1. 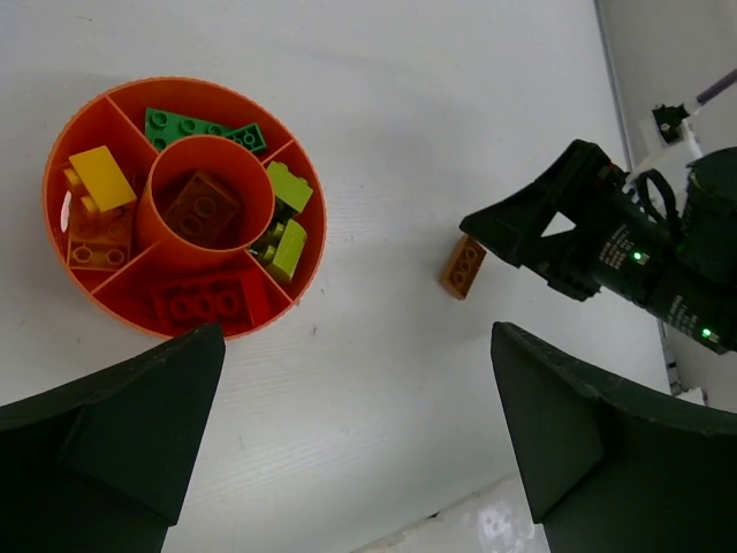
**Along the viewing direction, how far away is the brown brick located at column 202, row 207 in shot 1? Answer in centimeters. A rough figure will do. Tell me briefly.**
Somewhere near 27 centimeters.

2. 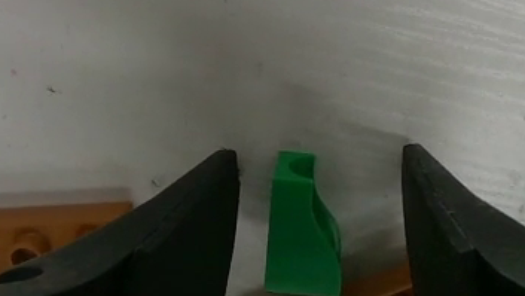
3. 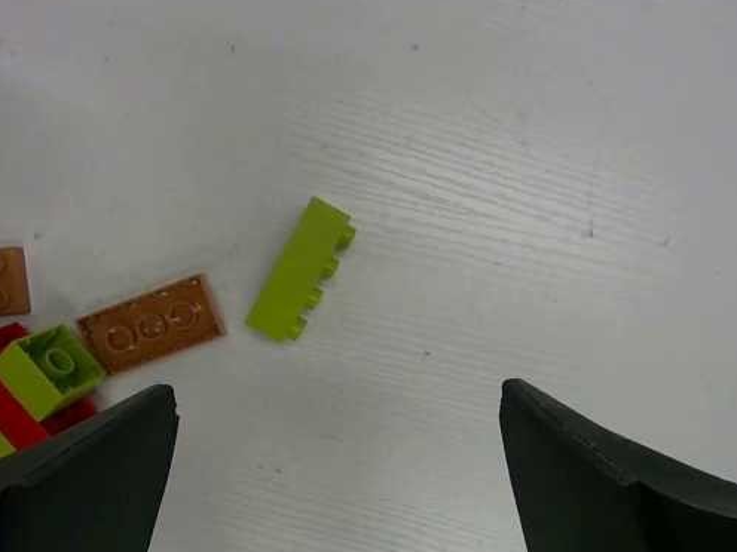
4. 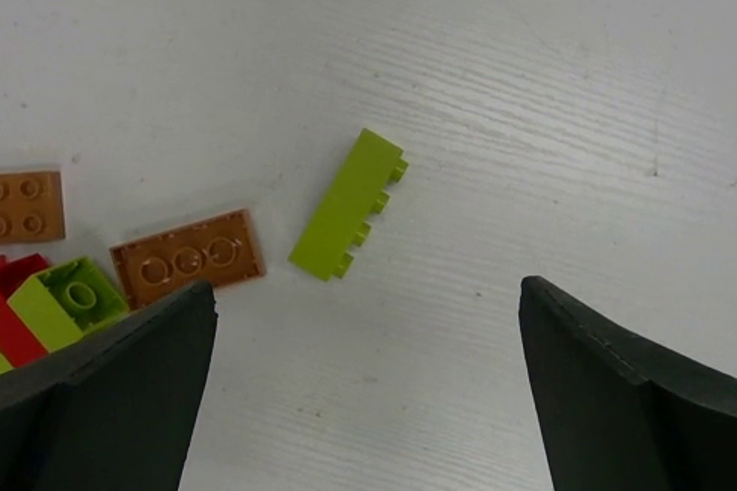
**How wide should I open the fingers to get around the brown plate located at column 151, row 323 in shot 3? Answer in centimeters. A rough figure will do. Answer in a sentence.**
I'd put it at 3 centimeters.

